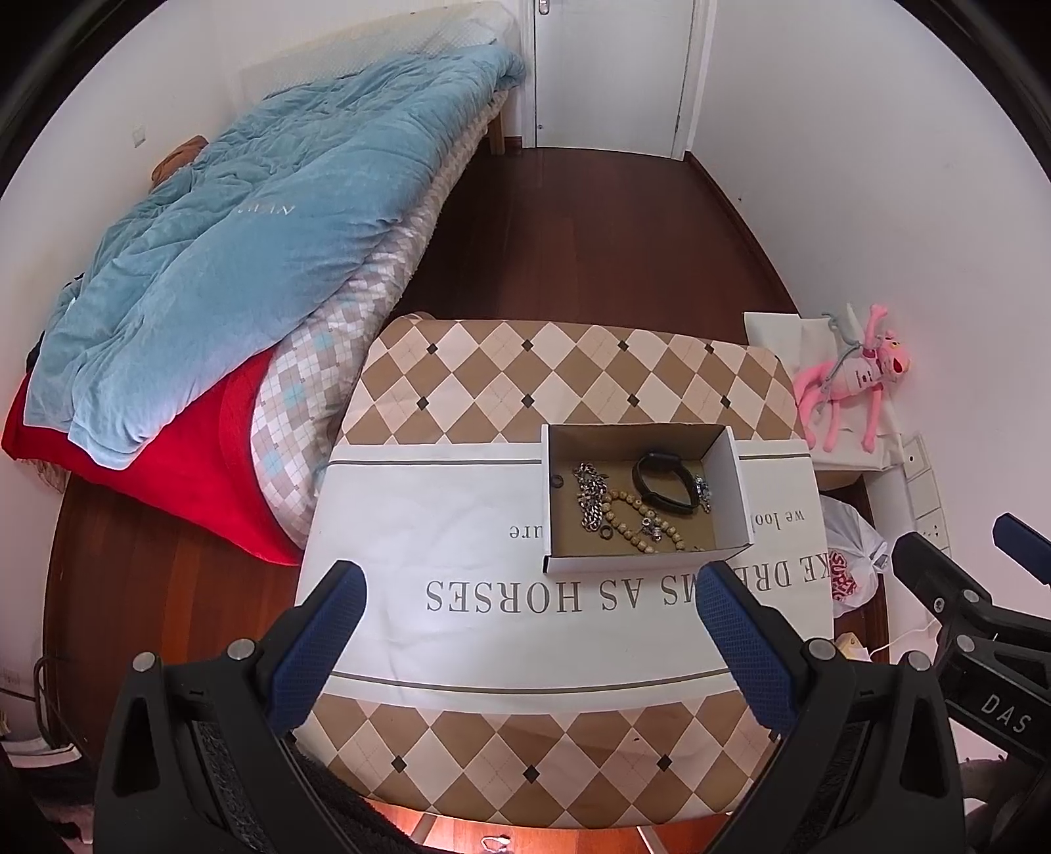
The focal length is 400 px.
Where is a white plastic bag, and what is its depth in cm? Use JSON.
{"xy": [859, 552], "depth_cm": 60.2}
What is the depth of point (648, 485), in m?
0.398
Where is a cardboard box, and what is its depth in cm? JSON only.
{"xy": [716, 535], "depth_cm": 36.5}
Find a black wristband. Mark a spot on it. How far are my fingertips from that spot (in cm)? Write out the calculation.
Where the fingertips would meet: at (527, 551), depth: about 13.1 cm
Black wristband: at (655, 460), depth: about 38.3 cm
Forward = object depth - fingertip depth = 38.3 - 13.1 = 25.2 cm
Right of the fingertips: about 12.5 cm
Down from the fingertips: about -2.1 cm
Distance = sqrt(forward^2 + right^2 + down^2) = sqrt(25.2^2 + 12.5^2 + (-2.1)^2) = 28.2 cm
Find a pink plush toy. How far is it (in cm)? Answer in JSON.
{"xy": [815, 381], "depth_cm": 76.0}
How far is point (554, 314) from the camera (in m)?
1.151
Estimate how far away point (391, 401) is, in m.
0.455
